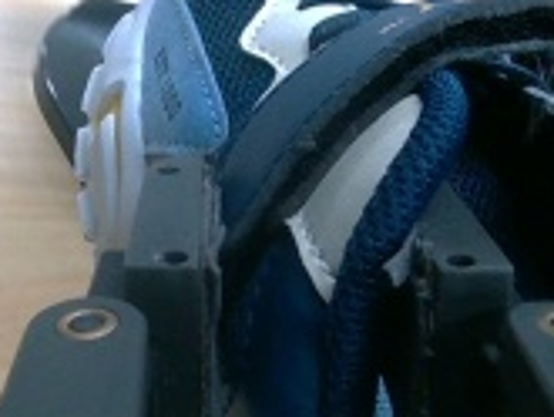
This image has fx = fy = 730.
the spot at pixel 199,415 depth estimate: 3.3in
lens-to-spot at pixel 475,341 distance: 3.2in
less depth (the spot at pixel 458,260 vs the spot at pixel 102,18): the spot at pixel 458,260
depth reading for the spot at pixel 397,210: 3.5in
further back: the spot at pixel 223,287 or the spot at pixel 85,42: the spot at pixel 85,42
